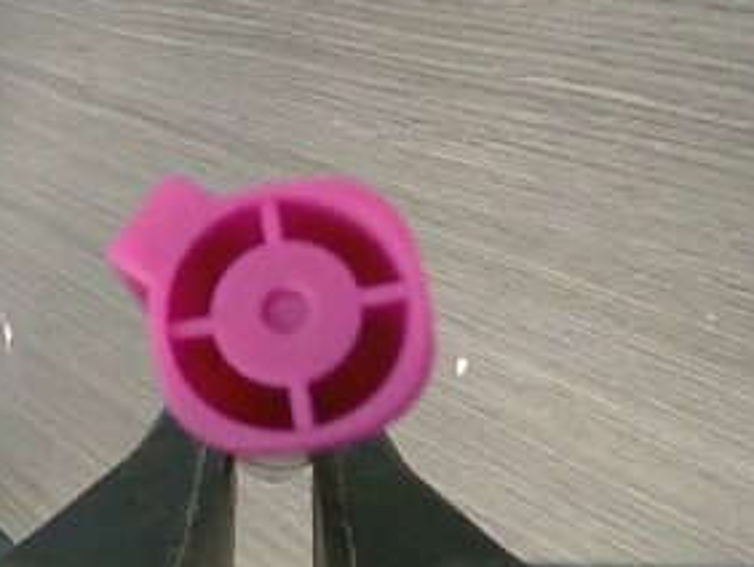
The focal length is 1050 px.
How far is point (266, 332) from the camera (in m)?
0.074
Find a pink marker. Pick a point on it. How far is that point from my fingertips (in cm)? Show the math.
Where the fingertips would meet: at (275, 396), depth: about 14.9 cm
Pink marker: at (282, 295), depth: about 7.5 cm
Forward = object depth - fingertip depth = 7.5 - 14.9 = -7.4 cm
Right of the fingertips: about 0.2 cm
Down from the fingertips: about -1.6 cm
Total distance = sqrt(forward^2 + right^2 + down^2) = sqrt((-7.4)^2 + 0.2^2 + (-1.6)^2) = 7.6 cm
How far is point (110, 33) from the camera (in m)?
0.459
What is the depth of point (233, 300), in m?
0.074
